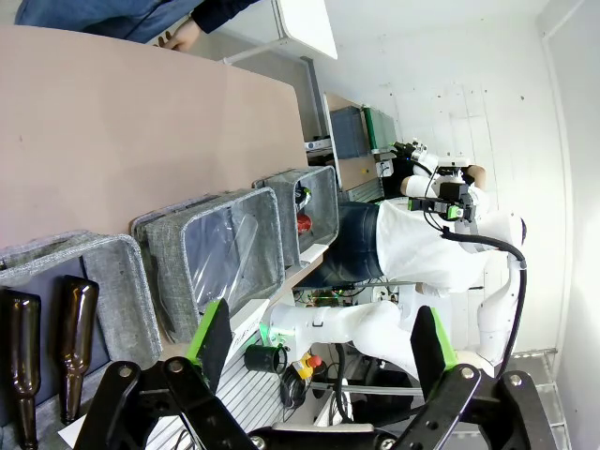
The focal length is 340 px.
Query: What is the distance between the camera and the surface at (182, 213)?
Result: 517 millimeters
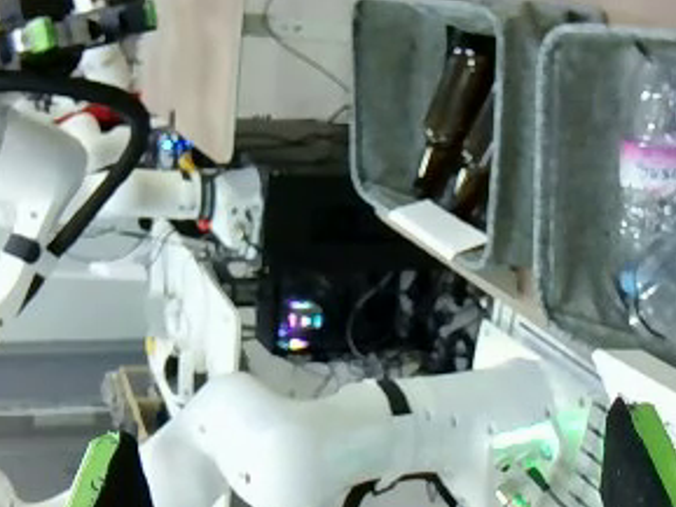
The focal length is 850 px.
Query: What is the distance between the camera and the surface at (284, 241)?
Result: 2200 millimeters
